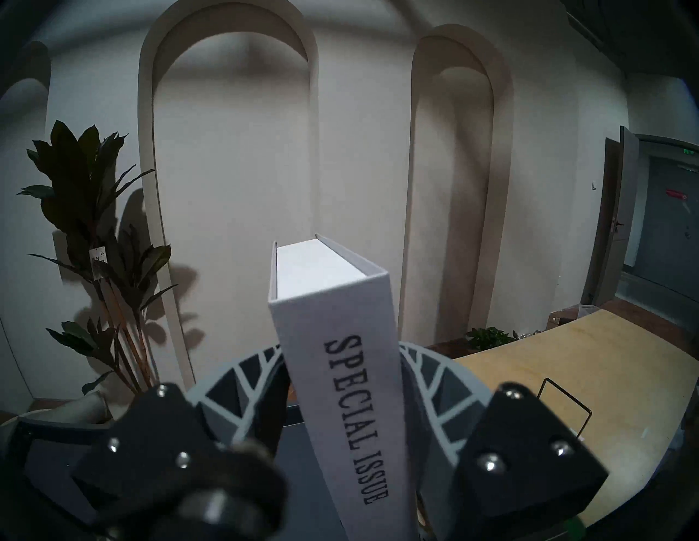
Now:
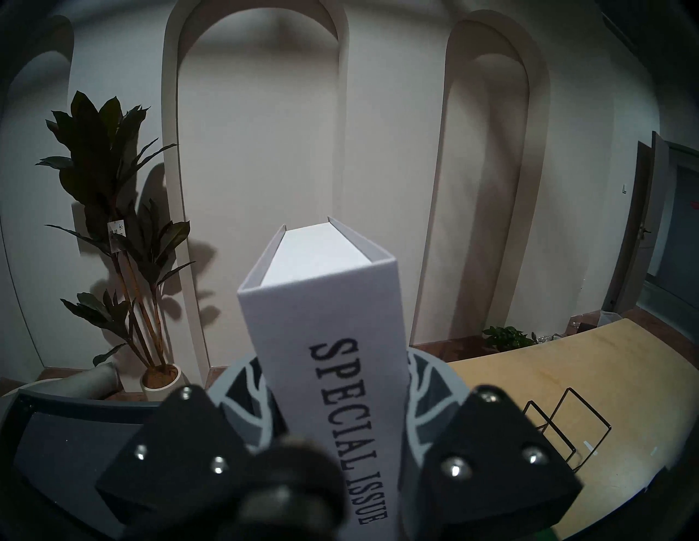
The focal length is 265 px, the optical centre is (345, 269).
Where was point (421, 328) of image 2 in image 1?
[406, 334]
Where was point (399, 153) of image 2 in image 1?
[372, 168]
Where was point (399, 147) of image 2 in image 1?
[371, 163]
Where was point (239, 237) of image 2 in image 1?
[220, 258]
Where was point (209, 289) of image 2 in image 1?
[193, 312]
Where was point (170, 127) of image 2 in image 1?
[148, 153]
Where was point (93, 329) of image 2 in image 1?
[80, 358]
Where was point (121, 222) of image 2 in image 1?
[102, 248]
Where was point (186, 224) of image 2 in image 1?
[167, 247]
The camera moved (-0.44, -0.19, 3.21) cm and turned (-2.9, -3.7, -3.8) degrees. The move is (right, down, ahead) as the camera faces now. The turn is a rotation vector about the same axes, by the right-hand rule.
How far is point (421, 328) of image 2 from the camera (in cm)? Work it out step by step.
Same point in image 1: (406, 334)
Lens distortion: small
With the camera's turn undone = (406, 334) rotated by (2.9, 3.7, 3.8) degrees = (419, 325)
Parallax in y = 325 − 328 = -3 px, too small to triangulate
Depth ≈ 195.4 cm
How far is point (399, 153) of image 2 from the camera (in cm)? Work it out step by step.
Same point in image 1: (372, 168)
Lens distortion: small
With the camera's turn undone = (372, 168) rotated by (2.9, 3.7, 3.8) degrees = (397, 154)
Parallax in x = 397 − 399 = -2 px, too small to triangulate
Depth ≈ 128.4 cm
